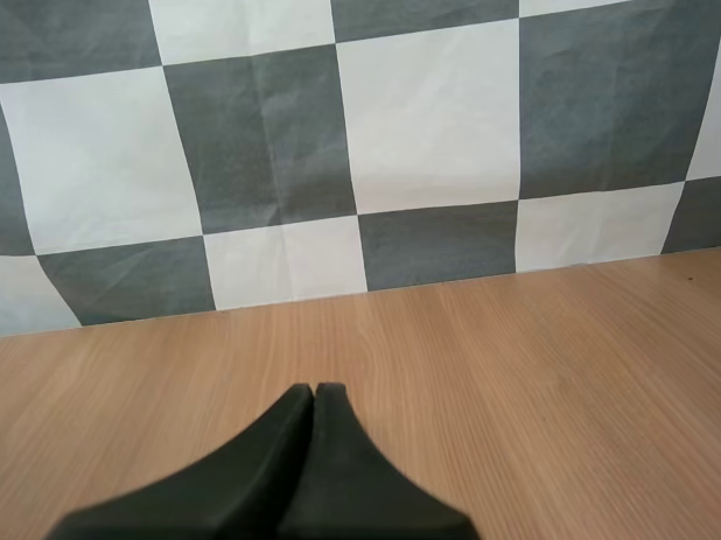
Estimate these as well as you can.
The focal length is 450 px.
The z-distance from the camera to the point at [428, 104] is 16 inches.
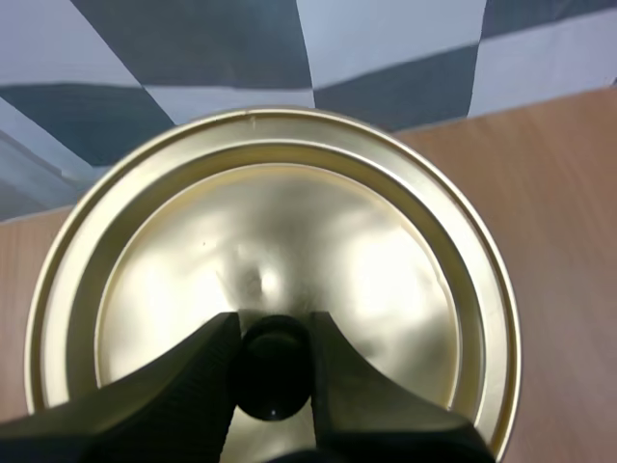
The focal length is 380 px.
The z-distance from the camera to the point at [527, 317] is 13 inches.
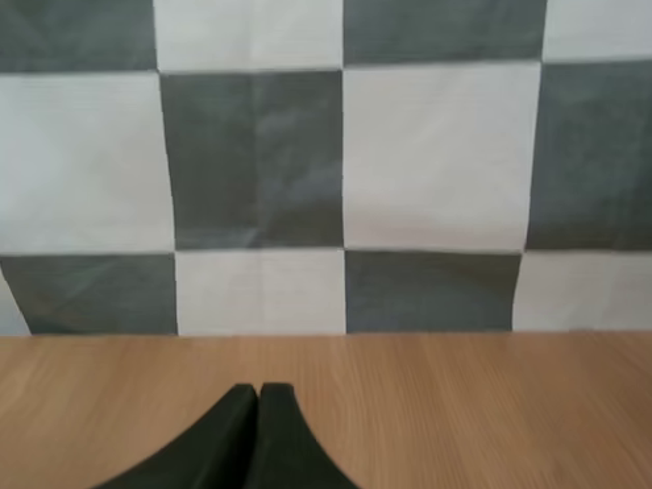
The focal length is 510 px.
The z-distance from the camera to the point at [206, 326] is 19 inches.
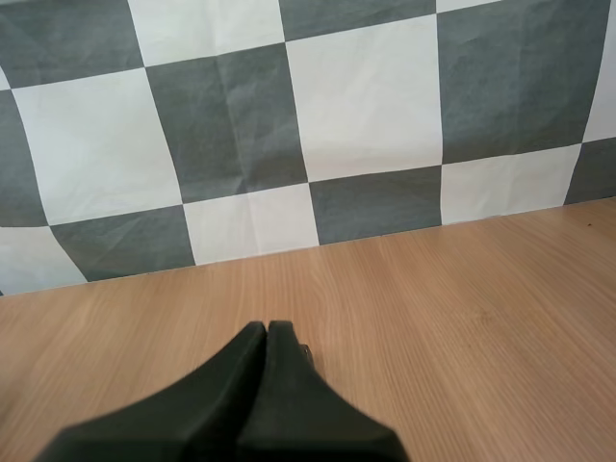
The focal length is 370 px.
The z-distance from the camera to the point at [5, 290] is 20 inches.
